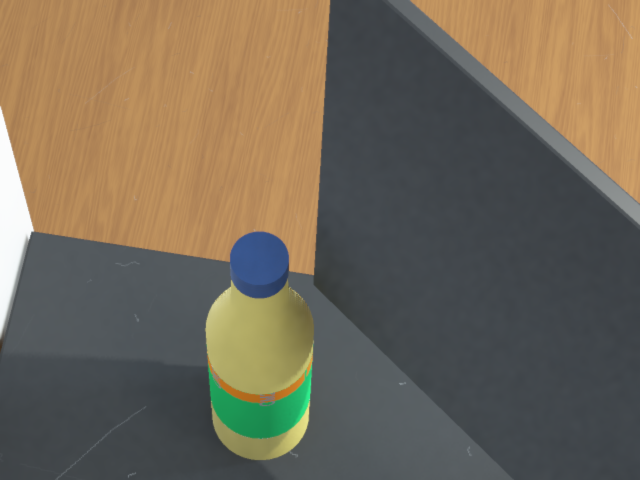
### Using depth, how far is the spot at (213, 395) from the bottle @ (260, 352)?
0.098 m

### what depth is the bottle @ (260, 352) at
0.966 m

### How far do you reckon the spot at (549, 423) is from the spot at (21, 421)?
0.387 m

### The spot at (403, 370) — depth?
0.979 m

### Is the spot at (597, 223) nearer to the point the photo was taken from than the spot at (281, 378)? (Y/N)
Y

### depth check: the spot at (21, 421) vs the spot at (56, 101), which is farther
The spot at (56, 101)

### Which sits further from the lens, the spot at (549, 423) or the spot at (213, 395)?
The spot at (213, 395)

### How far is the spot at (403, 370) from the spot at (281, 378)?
0.067 m

